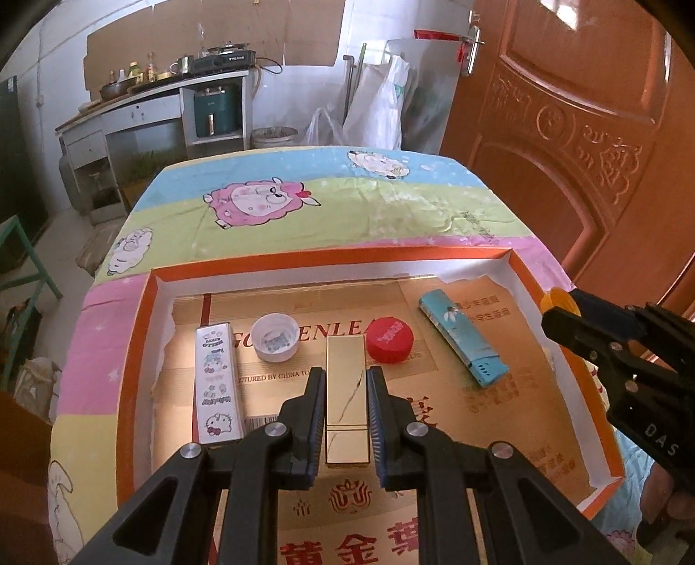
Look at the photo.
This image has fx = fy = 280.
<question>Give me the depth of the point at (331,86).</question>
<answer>1520 millimetres</answer>
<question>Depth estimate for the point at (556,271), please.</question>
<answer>278 millimetres</answer>
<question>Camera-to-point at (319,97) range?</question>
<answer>1553 millimetres</answer>
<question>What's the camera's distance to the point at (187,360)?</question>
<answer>153 millimetres</answer>
